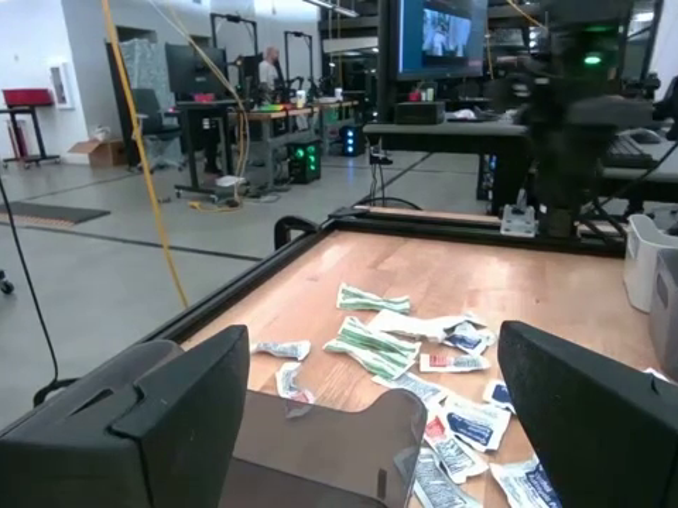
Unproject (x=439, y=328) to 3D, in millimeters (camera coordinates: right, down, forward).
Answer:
(103, 76, 472)

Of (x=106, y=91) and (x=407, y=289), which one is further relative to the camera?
(x=106, y=91)

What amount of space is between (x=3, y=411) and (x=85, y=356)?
0.366m

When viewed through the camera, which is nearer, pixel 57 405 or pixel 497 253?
pixel 57 405

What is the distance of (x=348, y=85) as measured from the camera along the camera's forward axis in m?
4.981

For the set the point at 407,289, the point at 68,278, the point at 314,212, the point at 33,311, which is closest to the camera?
the point at 407,289

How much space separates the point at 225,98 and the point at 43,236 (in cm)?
203.6

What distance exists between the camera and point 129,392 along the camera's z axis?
0.071 m

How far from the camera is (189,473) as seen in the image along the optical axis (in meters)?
0.073

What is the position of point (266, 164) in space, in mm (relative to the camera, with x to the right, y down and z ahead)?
(-725, -888, 4529)

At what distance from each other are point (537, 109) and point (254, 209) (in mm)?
3736

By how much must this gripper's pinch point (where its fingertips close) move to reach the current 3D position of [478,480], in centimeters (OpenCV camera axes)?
(8.0, 12.4, 17.9)

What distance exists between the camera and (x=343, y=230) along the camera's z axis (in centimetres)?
79.5

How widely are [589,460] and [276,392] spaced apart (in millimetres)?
328

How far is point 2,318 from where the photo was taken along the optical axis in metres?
2.253

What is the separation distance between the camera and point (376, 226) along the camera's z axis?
794mm

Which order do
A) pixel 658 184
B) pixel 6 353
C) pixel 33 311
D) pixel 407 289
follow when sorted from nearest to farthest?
pixel 407 289
pixel 658 184
pixel 6 353
pixel 33 311

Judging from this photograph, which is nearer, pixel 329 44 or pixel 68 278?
pixel 68 278

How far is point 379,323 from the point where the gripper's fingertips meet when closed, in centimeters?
38.1

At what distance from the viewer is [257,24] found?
184.29 inches

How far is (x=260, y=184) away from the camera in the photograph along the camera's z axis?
463.7 cm

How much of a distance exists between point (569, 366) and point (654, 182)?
104.6 cm

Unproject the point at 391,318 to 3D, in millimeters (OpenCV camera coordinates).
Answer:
(56, 69, 494)

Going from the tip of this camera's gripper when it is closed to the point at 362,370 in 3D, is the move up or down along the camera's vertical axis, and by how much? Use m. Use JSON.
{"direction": "down", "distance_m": 0.083}

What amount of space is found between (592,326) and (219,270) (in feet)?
8.266

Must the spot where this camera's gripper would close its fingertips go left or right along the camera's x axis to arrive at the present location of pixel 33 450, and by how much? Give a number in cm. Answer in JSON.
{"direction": "left", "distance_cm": 3.6}

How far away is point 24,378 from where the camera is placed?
1.769 meters
